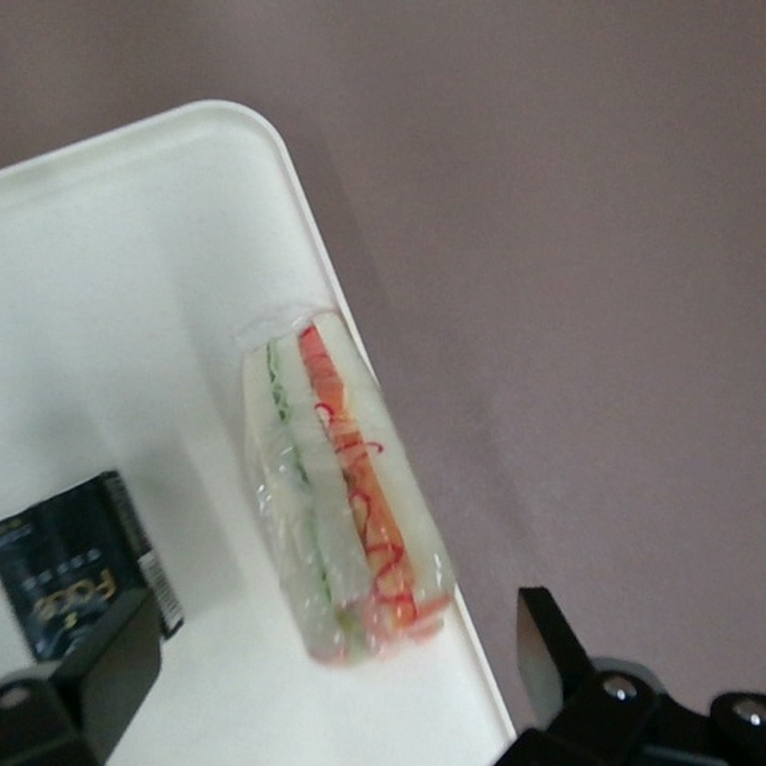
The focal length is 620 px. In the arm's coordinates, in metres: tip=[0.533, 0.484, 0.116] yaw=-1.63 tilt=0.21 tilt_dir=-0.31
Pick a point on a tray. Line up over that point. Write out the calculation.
Tray: pixel (58, 319)
Going straight down, the gripper lands at: (347, 534)
Error right in the picture: about -0.133 m
Error up in the picture: about 0.094 m
Picture right, in the arm's axes = (cos(yaw), sin(yaw)) = (cos(-1.63), sin(-1.63)) = (-0.059, -0.998)
Picture up, in the arm's axes = (-sin(yaw), cos(yaw)) = (0.998, -0.059)
Move = error right * picture right + error up * picture up = -0.133 * (-0.059, -0.998) + 0.094 * (0.998, -0.059) = (0.102, 0.127) m
Target = tip + move = (0.533, 0.484) + (0.102, 0.127) = (0.635, 0.611) m
Length of the move = sqrt(0.102^2 + 0.127^2) = 0.163 m
Lined up to begin with (within 0.02 m)? 0.163 >= 0.02, so no
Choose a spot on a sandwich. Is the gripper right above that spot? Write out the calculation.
Sandwich: pixel (345, 497)
Going straight down, the gripper lands at: (347, 534)
Error right in the picture: about -0.001 m
Error up in the picture: about 0.015 m
Picture right, in the arm's axes = (cos(yaw), sin(yaw)) = (cos(-1.63), sin(-1.63)) = (-0.059, -0.998)
Picture up, in the arm's axes = (-sin(yaw), cos(yaw)) = (0.998, -0.059)
Move = error right * picture right + error up * picture up = -0.001 * (-0.059, -0.998) + 0.015 * (0.998, -0.059) = (0.015, 0.000) m
Target = tip + move = (0.533, 0.484) + (0.015, 0.000) = (0.548, 0.484) m
Length of the move = sqrt(0.015^2 + 0.000^2) = 0.015 m
Lined up (within 0.02 m)? 0.015 < 0.02, so yes
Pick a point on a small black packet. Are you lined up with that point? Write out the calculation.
Small black packet: pixel (74, 565)
Going straight down, the gripper lands at: (347, 534)
Error right in the picture: about -0.112 m
Error up in the picture: about -0.012 m
Picture right, in the arm's axes = (cos(yaw), sin(yaw)) = (cos(-1.63), sin(-1.63)) = (-0.059, -0.998)
Picture up, in the arm's axes = (-sin(yaw), cos(yaw)) = (0.998, -0.059)
Move = error right * picture right + error up * picture up = -0.112 * (-0.059, -0.998) + (-0.012) * (0.998, -0.059) = (-0.005, 0.112) m
Target = tip + move = (0.533, 0.484) + (-0.005, 0.112) = (0.528, 0.596) m
Length of the move = sqrt((-0.005)^2 + 0.112^2) = 0.112 m
Lined up (within 0.02 m)? 0.112 >= 0.02, so no
